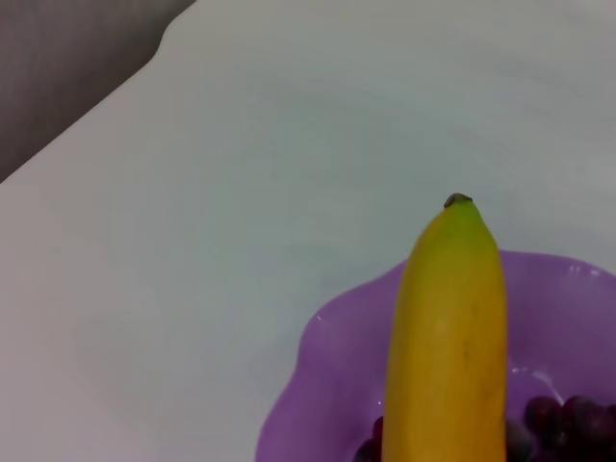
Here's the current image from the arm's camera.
<question>Please report how much more distance separates the camera from point column 426, row 87 than from point column 20, row 377. A rough figure will do.</question>
<answer>8 centimeters</answer>
<question>how far is point column 218, row 290 from point column 603, row 402 in real life
A rough figure will do.</question>
<answer>23 centimeters</answer>
<question>In this picture, how far from the camera is point column 361, row 138? A rough figure will do.</question>
<answer>45 centimeters</answer>
<question>What's the distance from my viewpoint to point column 603, row 402? A rough figure will do.</question>
<answer>31 centimeters</answer>
<question>please estimate depth for point column 251, row 365
A rough figure will do.</question>
<answer>36 centimeters</answer>
